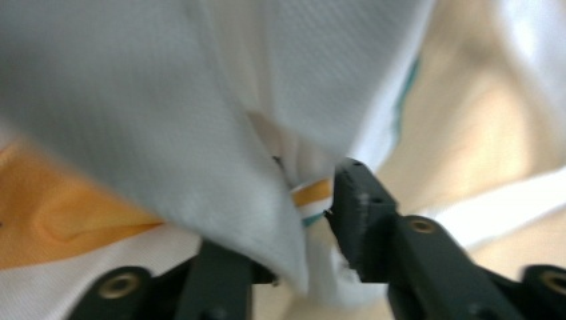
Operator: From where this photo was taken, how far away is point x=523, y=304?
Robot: ~2.3 inches
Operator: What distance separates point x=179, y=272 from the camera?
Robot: ~2.5 inches
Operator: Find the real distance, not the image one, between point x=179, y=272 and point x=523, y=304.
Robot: ~2.8 inches
